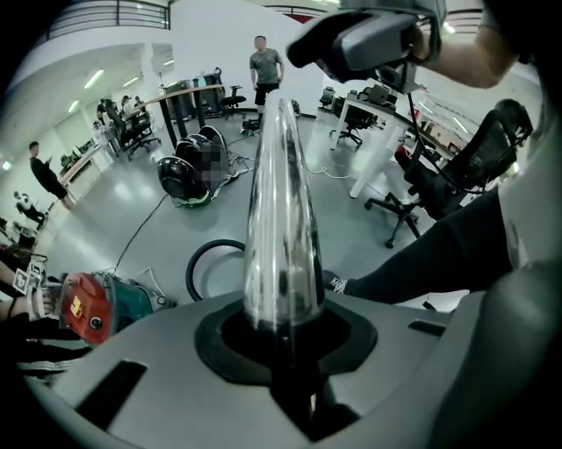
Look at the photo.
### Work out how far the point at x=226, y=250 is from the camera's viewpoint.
About 29.8 inches.

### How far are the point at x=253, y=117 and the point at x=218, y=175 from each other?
Roughly 96.6 inches in a straight line.

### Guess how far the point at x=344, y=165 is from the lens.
59.3 inches or so.

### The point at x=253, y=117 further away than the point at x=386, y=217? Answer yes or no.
Yes

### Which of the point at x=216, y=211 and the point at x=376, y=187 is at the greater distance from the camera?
That's the point at x=376, y=187.

